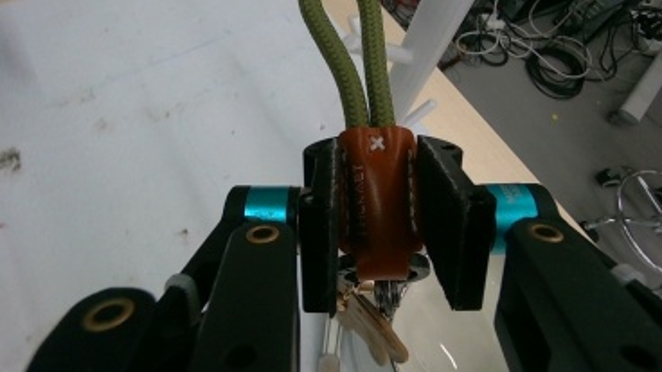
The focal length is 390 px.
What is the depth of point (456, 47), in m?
1.336
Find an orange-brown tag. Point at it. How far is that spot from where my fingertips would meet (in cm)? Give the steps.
Where the fingertips would meet: pixel (368, 178), depth: about 11.2 cm
Orange-brown tag: pixel (378, 236), depth: about 9.3 cm
Ahead = object depth - fingertip depth = 9.3 - 11.2 = -1.9 cm
Right of the fingertips: about 0.1 cm
Down from the fingertips: about 1.3 cm
Straight-line distance = sqrt(ahead^2 + right^2 + down^2) = sqrt((-1.9)^2 + 0.1^2 + 1.3^2) = 2.3 cm
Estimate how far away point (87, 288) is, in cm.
28.6
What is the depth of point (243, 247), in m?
0.065
